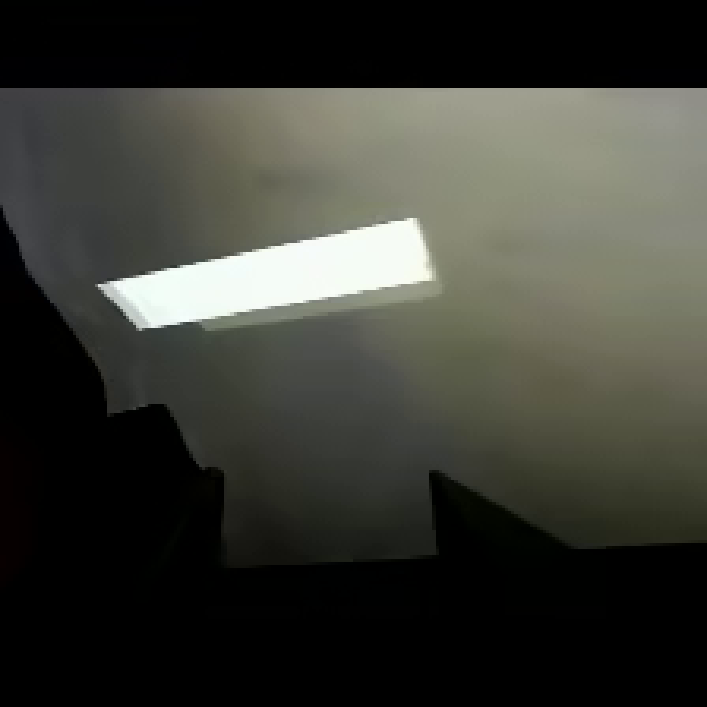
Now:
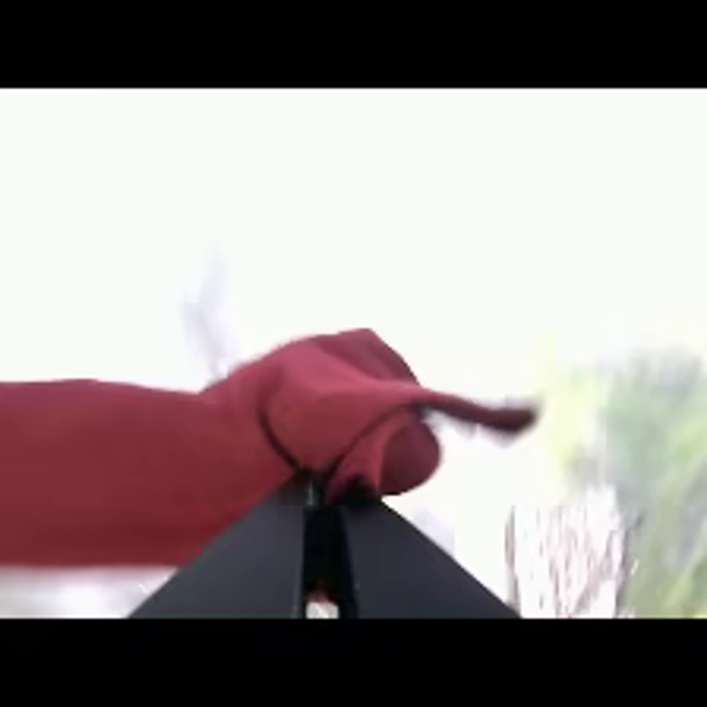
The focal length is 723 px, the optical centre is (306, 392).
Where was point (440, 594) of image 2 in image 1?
on the gripper
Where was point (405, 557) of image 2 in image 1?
on the gripper
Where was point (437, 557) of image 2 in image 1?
on the gripper
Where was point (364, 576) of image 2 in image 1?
on the gripper
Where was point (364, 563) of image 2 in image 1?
on the gripper
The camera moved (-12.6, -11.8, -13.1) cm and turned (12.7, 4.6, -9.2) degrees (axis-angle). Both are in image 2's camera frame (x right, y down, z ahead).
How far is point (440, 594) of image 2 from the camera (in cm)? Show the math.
Same point in image 1: it moves with the camera, so can't triangulate
Depth by eye ≈ 10.6 cm
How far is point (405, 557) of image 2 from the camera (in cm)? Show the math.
Same point in image 1: it moves with the camera, so can't triangulate
Depth by eye ≈ 11.9 cm
